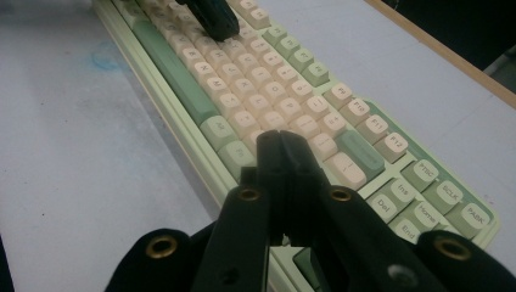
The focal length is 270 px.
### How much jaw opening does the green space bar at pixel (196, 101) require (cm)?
1.6 cm

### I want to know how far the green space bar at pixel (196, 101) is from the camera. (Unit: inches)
7.2 in

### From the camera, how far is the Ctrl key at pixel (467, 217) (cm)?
16.5 cm

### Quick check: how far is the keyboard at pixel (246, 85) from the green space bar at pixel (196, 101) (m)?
0.041 m

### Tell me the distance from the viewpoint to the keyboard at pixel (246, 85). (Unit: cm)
20.1 cm

